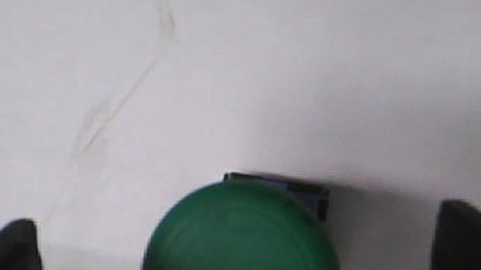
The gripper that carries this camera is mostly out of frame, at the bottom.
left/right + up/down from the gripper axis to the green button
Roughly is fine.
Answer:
1 mm to the left; 10 mm down
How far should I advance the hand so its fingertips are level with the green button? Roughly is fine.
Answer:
12 mm
